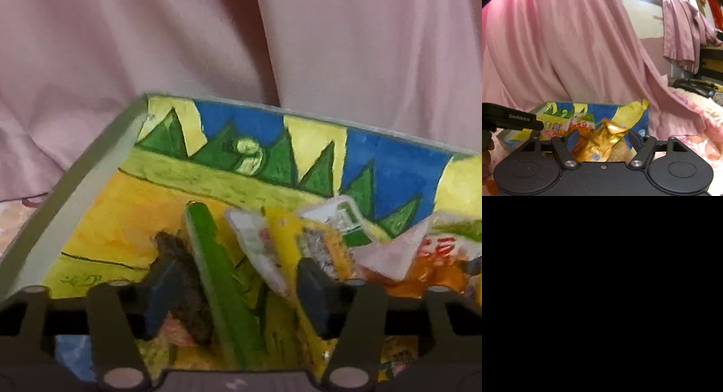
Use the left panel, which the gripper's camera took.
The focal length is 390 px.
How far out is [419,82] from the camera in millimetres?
290

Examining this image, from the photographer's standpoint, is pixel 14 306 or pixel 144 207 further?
pixel 144 207

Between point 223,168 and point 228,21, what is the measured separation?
0.118 meters

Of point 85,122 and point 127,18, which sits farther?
point 85,122

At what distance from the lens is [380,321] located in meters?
0.080

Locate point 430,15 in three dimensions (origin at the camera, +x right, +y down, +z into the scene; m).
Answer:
(0.153, -0.143, 0.257)

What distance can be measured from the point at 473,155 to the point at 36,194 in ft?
1.176

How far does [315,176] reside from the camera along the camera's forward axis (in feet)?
0.976

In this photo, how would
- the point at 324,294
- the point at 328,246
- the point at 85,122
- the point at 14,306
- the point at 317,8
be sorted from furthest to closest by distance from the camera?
the point at 85,122 → the point at 317,8 → the point at 328,246 → the point at 324,294 → the point at 14,306

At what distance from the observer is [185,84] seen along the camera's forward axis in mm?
315

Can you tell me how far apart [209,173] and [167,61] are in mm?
99

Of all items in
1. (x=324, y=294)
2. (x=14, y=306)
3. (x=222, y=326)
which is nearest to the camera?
(x=14, y=306)

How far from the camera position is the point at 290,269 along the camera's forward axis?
0.181 meters

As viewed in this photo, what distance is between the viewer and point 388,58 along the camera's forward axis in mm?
278

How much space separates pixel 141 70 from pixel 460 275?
0.891 feet

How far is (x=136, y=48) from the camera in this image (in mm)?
282

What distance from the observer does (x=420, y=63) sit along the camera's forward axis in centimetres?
28.2

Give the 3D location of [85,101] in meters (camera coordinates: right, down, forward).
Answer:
(-0.127, -0.076, 0.289)

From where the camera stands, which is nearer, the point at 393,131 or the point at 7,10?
the point at 7,10

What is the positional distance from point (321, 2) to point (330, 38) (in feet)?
0.099

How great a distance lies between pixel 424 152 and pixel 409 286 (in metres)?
0.171

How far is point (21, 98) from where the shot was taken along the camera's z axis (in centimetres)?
26.0

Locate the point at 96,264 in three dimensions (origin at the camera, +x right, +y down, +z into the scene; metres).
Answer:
(-0.085, 0.041, 0.215)
